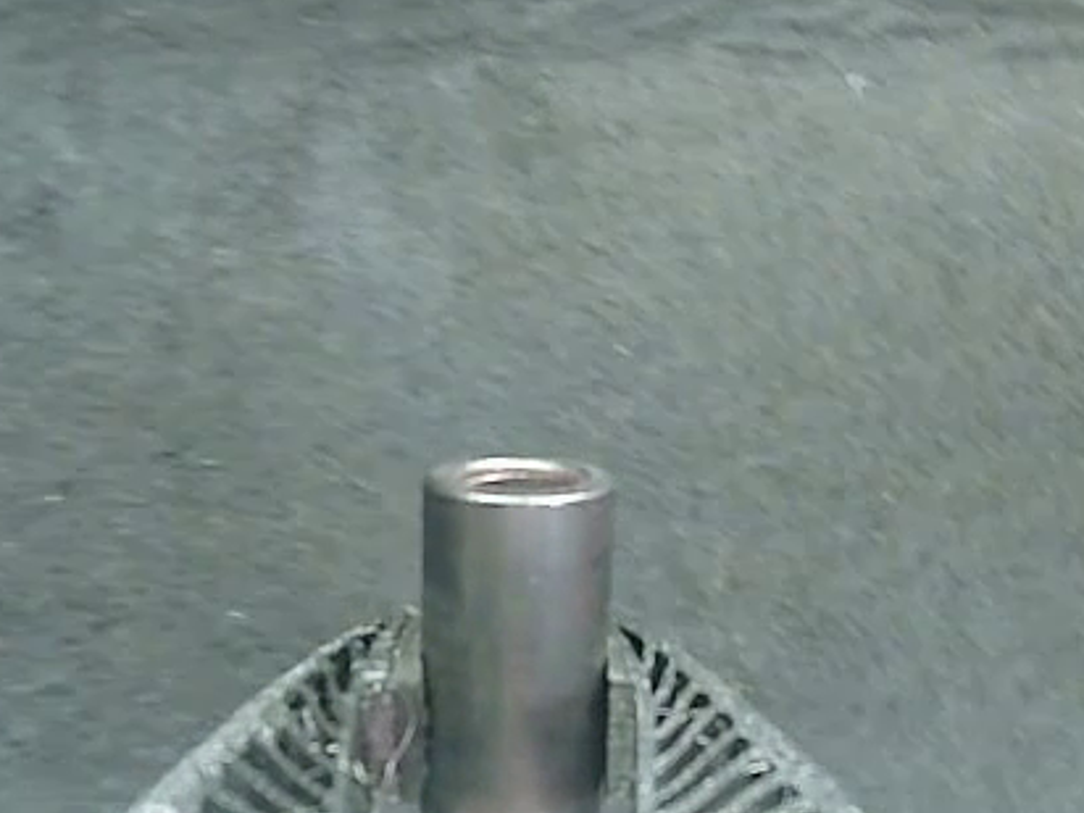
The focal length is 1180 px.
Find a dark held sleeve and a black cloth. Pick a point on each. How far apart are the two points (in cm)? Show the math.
Dark held sleeve: at (517, 601), depth ≈ 11.6 cm
Black cloth: at (890, 232), depth ≈ 19.8 cm
Gap across the image ≈ 7.8 cm
Depth gap = 19.8 - 11.6 = 8.2 cm
Total distance = sqrt(gap across the image^2 + depth gap^2) = sqrt(7.8^2 + 8.2^2) = 11.3 cm
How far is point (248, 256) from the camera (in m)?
0.163
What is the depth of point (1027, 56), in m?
0.217
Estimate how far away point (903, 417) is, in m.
0.189
